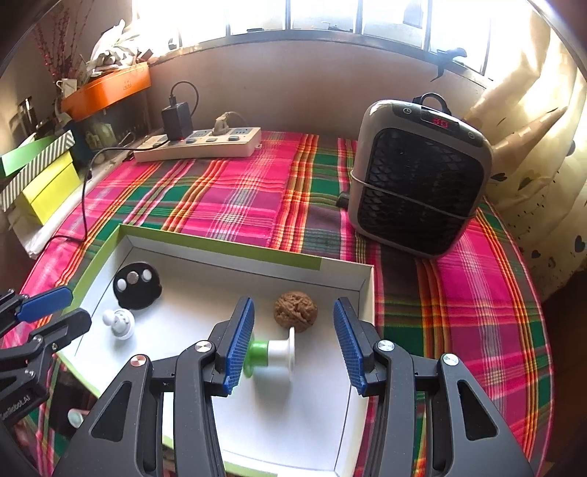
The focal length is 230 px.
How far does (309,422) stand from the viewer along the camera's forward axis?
111 mm

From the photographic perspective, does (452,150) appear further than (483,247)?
No

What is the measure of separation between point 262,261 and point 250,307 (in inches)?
2.53

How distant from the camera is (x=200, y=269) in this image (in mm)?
188

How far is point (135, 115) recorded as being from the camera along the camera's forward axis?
0.409 meters

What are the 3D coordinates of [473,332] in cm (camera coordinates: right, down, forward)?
(16.5, 7.9, 14.5)

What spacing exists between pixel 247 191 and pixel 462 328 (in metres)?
0.276

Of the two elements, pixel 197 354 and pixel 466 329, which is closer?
pixel 197 354

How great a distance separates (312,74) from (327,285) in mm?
409

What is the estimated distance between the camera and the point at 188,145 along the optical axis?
32.3cm

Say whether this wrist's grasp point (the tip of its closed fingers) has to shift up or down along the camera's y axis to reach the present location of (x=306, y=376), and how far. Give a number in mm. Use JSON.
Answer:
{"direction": "down", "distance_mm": 51}

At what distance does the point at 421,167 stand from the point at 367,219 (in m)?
0.068

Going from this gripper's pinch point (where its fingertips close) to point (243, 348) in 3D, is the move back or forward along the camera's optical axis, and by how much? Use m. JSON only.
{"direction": "back", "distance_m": 0.039}

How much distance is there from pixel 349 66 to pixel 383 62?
0.068 meters

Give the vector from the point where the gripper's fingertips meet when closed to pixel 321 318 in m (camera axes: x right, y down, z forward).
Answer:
(0.021, 0.017, 0.031)

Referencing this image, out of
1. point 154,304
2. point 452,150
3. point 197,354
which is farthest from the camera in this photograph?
point 154,304

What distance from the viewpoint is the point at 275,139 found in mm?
377

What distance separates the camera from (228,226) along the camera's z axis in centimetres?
22.5

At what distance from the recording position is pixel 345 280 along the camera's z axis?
0.547 ft

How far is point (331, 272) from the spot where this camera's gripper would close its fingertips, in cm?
4.7

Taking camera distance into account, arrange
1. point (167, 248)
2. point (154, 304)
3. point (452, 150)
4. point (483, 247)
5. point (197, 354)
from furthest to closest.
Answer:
point (483, 247) > point (167, 248) > point (154, 304) > point (452, 150) > point (197, 354)

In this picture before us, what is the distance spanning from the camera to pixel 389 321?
16.0 centimetres

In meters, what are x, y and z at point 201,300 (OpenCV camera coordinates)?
(-0.073, 0.044, 0.169)

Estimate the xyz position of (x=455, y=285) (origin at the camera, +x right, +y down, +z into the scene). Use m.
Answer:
(0.162, 0.039, 0.179)

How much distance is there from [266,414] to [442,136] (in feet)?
0.725

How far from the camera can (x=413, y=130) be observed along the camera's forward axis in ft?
0.416

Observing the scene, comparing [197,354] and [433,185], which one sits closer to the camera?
[197,354]
